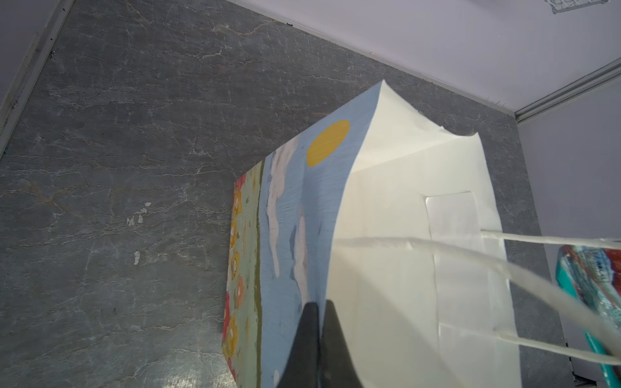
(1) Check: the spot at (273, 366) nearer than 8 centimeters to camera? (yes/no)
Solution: no
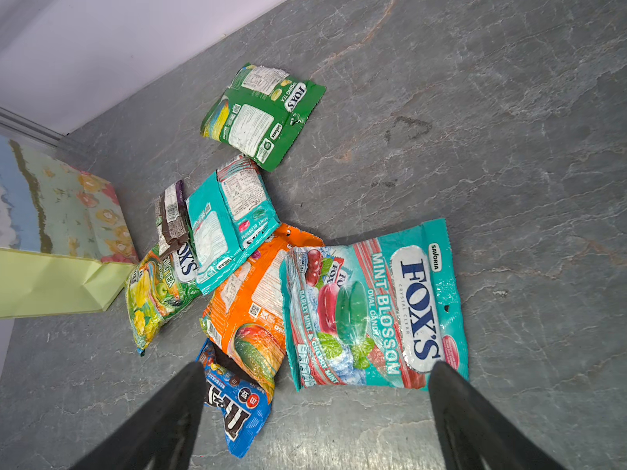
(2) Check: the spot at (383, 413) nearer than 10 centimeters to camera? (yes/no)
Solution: no
